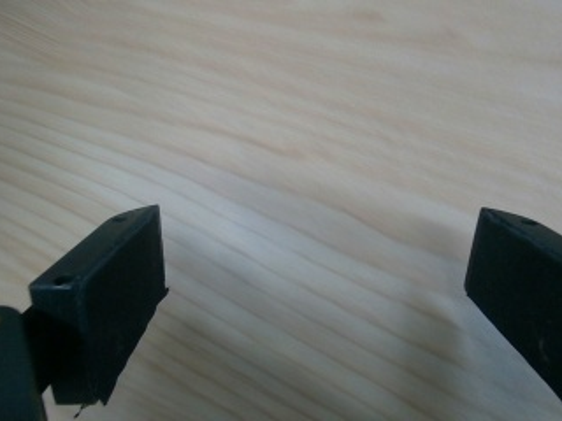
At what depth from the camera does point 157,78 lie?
16.4 cm

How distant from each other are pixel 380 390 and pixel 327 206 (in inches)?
2.25

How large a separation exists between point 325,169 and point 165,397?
0.285 ft

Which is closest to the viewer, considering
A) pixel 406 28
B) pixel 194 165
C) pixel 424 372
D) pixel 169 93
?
pixel 424 372

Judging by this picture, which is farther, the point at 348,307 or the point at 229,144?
the point at 229,144

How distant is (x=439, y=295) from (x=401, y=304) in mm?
12

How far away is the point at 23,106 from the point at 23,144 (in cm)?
2.3

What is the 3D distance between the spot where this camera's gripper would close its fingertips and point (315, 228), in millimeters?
11

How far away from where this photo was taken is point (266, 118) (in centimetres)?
15.0

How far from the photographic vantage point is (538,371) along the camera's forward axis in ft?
0.240

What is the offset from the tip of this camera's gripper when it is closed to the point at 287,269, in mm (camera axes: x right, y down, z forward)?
(-6, 12, 4)

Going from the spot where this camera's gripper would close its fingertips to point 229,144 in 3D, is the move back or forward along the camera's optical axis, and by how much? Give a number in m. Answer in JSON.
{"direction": "forward", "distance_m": 0.030}

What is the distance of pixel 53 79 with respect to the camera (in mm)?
164

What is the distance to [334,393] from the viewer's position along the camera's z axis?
9.8 centimetres

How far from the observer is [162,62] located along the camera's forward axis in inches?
6.67

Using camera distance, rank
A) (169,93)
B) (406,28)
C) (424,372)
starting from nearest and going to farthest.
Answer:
(424,372)
(169,93)
(406,28)

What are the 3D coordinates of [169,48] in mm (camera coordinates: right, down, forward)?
(-51, -75, 174)

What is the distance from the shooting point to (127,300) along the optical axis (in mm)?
76

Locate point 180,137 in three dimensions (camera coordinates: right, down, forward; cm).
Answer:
(-3.9, -2.8, 14.5)

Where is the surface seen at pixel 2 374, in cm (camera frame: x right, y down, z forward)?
(-3.7, 2.2, 5.0)

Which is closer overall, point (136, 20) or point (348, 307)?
point (348, 307)

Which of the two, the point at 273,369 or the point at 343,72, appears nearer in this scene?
the point at 273,369

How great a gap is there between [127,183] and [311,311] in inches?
3.07

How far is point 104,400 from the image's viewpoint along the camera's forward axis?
68 mm

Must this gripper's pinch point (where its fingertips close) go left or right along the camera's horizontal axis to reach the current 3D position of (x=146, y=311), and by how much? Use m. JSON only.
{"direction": "left", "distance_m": 0.041}

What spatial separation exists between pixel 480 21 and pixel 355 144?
0.334 feet

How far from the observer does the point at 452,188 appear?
0.131 m
